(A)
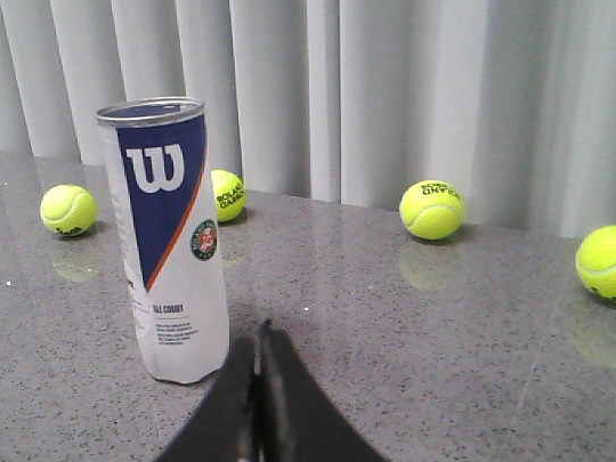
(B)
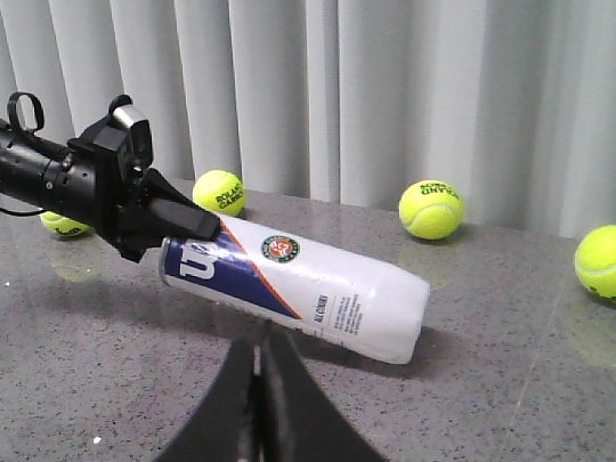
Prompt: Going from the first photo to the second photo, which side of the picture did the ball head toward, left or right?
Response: Right.

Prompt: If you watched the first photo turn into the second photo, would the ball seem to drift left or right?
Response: Right.

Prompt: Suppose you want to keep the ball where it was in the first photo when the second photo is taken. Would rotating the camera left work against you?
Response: Yes.

